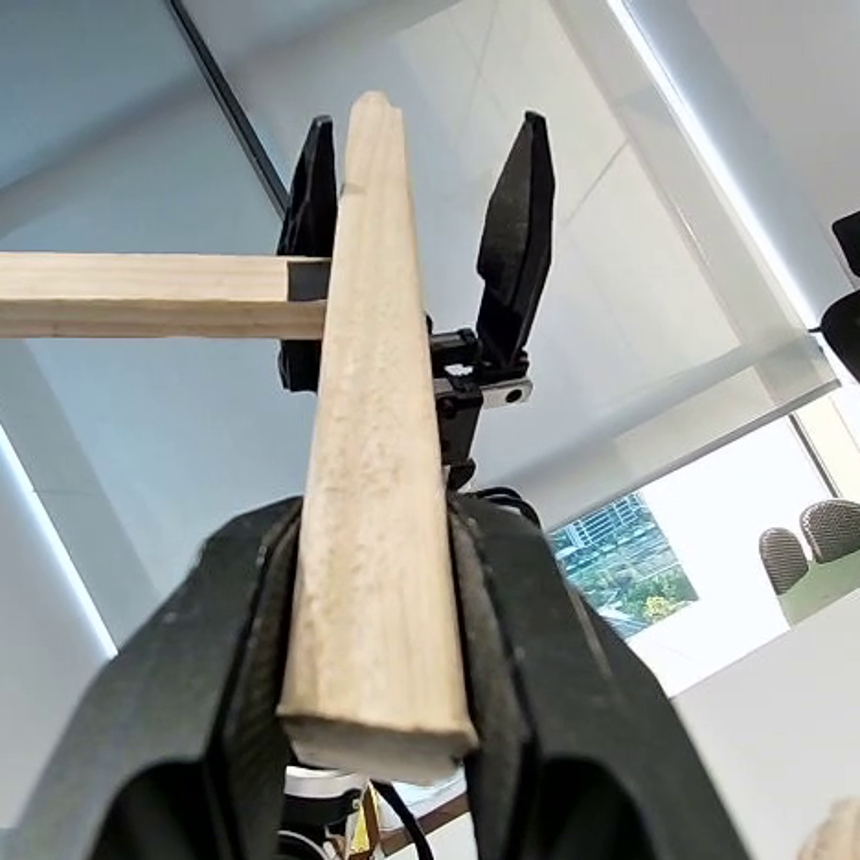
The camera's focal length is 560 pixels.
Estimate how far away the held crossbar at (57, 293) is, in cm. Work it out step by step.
Physical size ≈ 2.3 cm
Edge pixels: (57, 253), (57, 336)
Size in pixels = 336 - 253 = 83 px
Depth = focal length · physical size / size in pixels = 560 · 2.3 / 83 = 15.5 cm
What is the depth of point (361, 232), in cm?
14.0
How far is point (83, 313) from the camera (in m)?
0.145
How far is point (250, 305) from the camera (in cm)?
14.7
